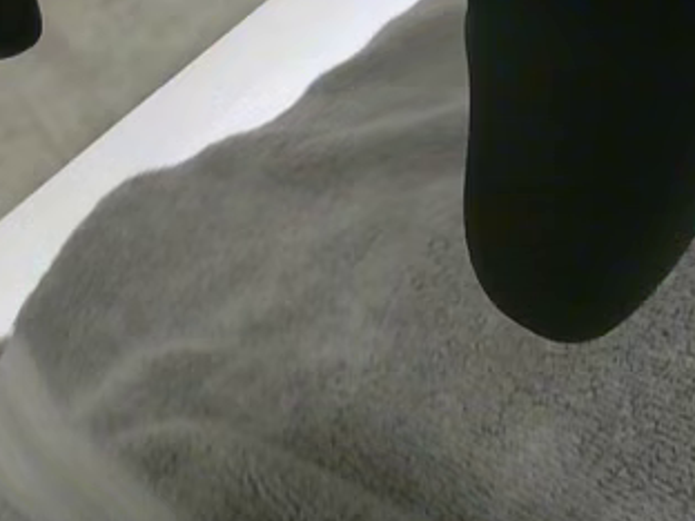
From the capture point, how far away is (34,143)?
0.68 meters

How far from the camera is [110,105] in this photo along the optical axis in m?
0.71

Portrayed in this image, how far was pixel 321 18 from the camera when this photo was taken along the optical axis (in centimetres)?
65.1

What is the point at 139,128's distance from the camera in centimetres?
66.9

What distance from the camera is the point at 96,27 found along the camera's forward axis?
693 millimetres

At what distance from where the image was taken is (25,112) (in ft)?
2.19

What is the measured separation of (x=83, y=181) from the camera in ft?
2.08

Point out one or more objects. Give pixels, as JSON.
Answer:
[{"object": "towel", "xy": [435, 506]}]
